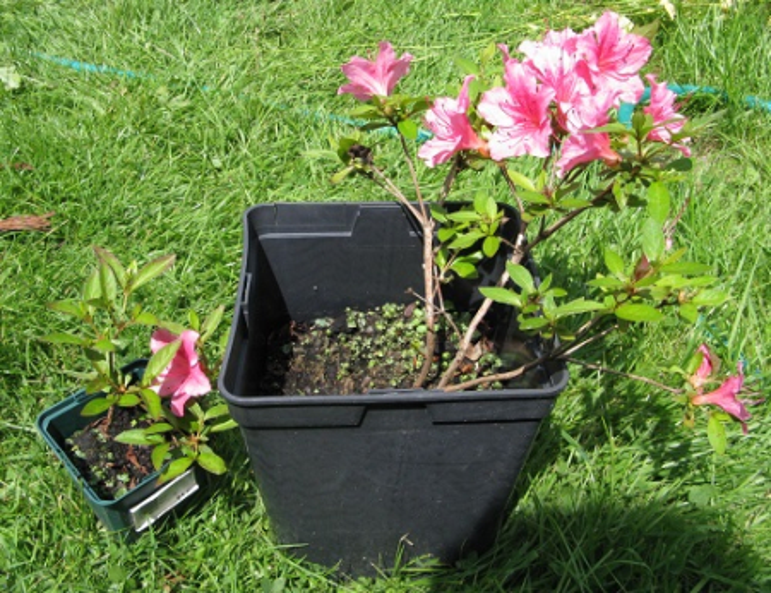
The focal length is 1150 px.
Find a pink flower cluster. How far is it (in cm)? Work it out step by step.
Position in the image: (540, 98)
Edge pixels: (338, 91), (670, 91)
Span in pixels = 670 - 338 = 332 px
Real span ~ 21.3 cm
Depth = focal length * real span / span in pixels = 1150 * 21.3 / 332 = 73.8 cm
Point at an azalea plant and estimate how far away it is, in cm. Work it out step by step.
Position in the image: (545, 194)
Edge pixels: (388, 43), (747, 417)
Span in pixels = sqrt((747 - 388)**2 + (417 - 43)**2) = 518 px
Real span ~ 34.3 cm
Depth = focal length * real span / span in pixels = 1150 * 34.3 / 518 = 76.1 cm
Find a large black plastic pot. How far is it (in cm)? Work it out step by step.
Position in the image: (370, 436)
Edge pixels: (271, 206), (442, 559)
Span in pixels = sqrt((442 - 271)**2 + (559 - 206)**2) = 392 px
Real span ~ 29.3 cm
Depth = focal length * real span / span in pixels = 1150 * 29.3 / 392 = 86.0 cm
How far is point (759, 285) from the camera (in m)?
1.124
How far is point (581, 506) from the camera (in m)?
0.952
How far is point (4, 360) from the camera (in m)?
1.022
